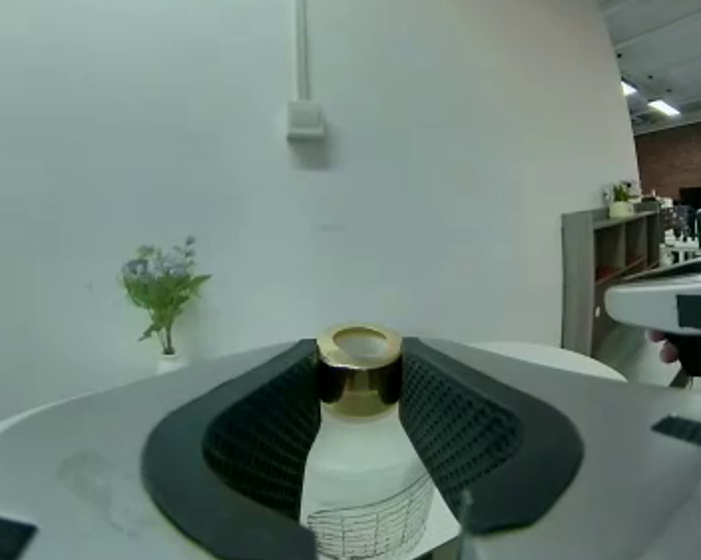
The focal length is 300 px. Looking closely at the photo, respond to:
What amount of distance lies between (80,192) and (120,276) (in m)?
0.205

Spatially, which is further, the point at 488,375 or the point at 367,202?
the point at 367,202

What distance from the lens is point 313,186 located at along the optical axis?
0.678m

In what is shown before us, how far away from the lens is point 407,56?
2.255 ft

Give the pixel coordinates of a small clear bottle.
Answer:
(361,473)

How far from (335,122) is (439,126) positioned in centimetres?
31.6

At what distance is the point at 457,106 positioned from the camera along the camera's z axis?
0.770 m

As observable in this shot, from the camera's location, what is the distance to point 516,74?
0.835 m

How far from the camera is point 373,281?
2.544 ft

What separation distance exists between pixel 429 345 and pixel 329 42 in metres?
0.807

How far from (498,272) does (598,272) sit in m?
0.518

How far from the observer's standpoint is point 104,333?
0.586 meters

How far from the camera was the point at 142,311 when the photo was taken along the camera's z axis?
606 millimetres

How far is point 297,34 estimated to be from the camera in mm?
579

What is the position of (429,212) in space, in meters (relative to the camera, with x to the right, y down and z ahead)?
(0.217, -0.180, 0.795)

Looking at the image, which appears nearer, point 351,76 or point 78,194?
point 78,194

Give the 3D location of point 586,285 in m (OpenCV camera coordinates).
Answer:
(0.856, 0.067, 0.960)

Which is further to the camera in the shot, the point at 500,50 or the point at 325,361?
the point at 500,50
